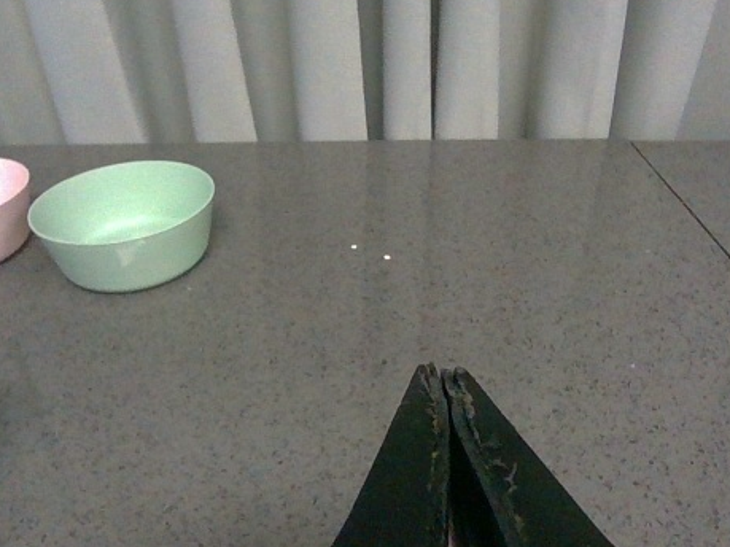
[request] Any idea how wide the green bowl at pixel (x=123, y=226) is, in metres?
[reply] Maybe 0.10 metres.
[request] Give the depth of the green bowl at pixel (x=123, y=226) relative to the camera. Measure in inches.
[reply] Somewhere near 18 inches.
